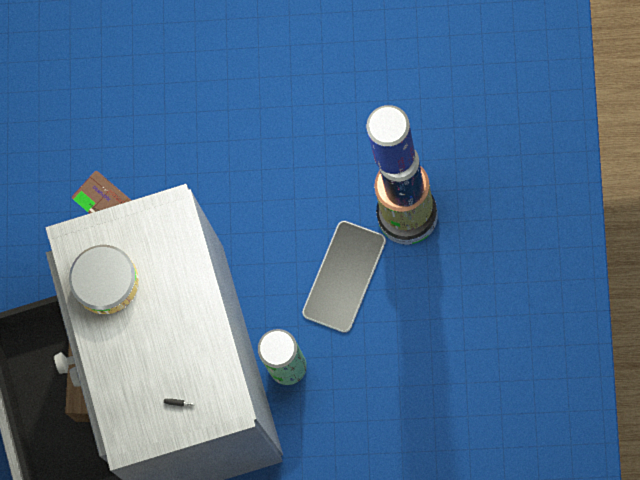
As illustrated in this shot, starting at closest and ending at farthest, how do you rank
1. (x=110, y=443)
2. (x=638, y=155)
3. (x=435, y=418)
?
(x=110, y=443) → (x=435, y=418) → (x=638, y=155)

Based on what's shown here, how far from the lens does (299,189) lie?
312.0 centimetres

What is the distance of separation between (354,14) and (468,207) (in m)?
0.335

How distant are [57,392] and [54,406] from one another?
0.020 meters

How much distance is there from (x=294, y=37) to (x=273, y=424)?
572mm

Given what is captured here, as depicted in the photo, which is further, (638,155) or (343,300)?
(638,155)

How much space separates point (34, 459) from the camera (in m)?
3.040

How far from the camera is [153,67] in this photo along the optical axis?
3187 millimetres

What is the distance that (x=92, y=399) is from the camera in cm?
276.3

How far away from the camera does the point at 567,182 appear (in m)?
3.084

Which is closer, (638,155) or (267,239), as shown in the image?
(267,239)

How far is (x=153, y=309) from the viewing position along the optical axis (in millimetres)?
2785

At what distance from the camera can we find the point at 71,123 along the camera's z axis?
3.178 metres

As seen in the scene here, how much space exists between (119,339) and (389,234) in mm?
469

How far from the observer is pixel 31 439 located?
3.047 m

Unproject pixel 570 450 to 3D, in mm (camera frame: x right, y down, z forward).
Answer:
(343, 288, 2991)

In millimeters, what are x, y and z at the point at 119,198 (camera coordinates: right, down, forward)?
(-288, -60, 3141)
